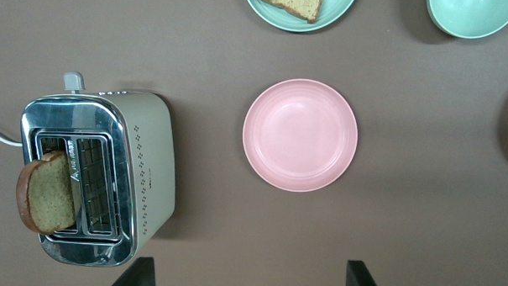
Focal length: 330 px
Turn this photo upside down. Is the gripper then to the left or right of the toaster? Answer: left
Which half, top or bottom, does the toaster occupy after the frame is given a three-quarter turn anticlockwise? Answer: top
